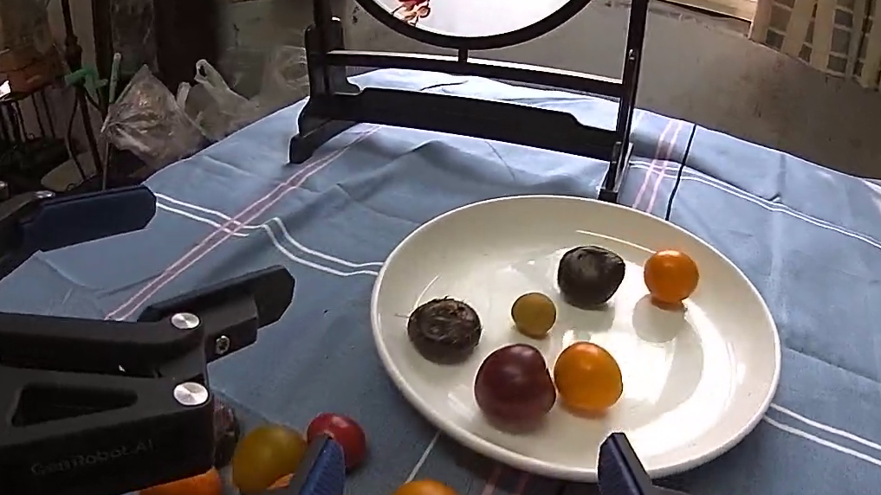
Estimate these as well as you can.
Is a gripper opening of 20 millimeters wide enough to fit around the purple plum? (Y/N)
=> N
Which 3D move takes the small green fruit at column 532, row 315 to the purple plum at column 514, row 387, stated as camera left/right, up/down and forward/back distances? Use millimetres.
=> left: 16 / down: 34 / back: 66
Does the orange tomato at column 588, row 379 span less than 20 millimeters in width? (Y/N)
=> N
